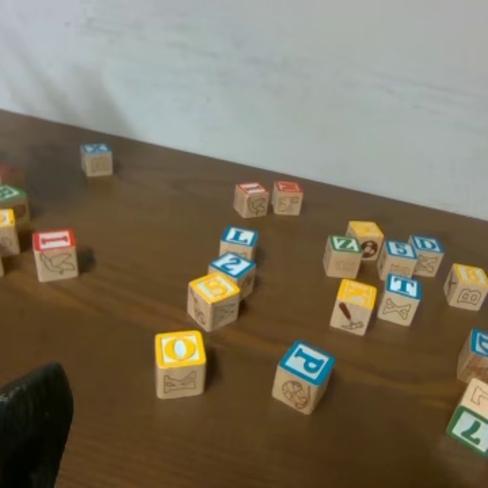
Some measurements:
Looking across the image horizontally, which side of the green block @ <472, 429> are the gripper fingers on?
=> left
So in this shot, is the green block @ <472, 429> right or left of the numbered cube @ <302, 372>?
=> right
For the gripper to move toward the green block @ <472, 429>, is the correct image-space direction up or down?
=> down
